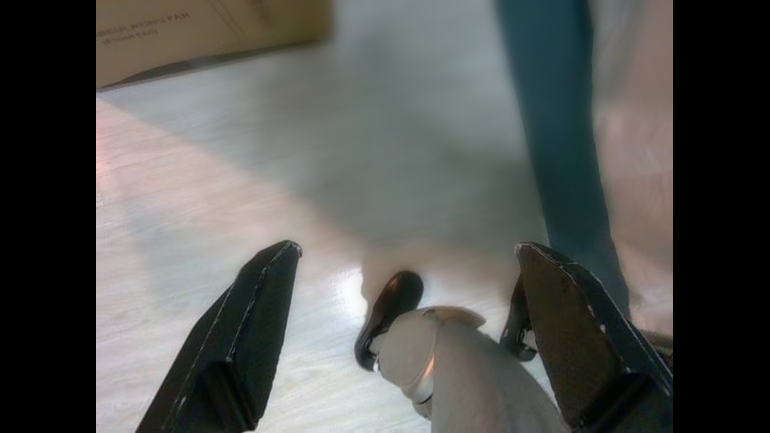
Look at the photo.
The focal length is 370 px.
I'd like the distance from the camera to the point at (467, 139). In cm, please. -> 65.8cm
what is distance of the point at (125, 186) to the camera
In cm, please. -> 64.0cm
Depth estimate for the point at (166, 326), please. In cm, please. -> 64.3cm
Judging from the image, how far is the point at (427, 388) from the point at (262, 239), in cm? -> 44.2cm
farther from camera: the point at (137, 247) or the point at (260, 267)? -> The point at (137, 247)
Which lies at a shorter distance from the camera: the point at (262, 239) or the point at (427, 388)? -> The point at (427, 388)
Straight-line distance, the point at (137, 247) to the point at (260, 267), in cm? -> 69.2cm
